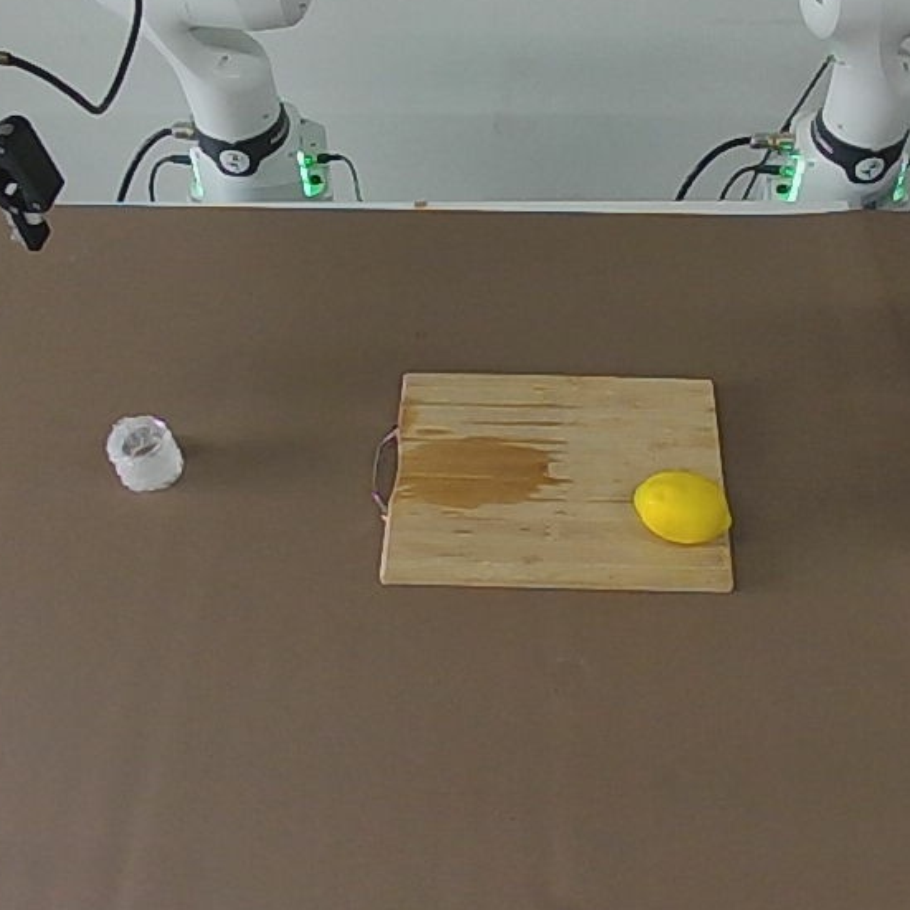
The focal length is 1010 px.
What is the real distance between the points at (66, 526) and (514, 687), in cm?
46.5
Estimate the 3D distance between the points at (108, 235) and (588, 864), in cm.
89.3
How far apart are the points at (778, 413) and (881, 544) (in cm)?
17.3
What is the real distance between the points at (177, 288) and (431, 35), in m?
0.816
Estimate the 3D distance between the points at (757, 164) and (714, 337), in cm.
41.0
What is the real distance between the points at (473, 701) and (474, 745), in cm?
3.9
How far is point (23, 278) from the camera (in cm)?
117.4
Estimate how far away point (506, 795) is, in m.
0.842
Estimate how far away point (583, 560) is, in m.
0.950
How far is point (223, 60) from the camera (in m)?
1.206
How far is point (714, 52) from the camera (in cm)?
181.0
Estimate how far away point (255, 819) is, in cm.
82.7
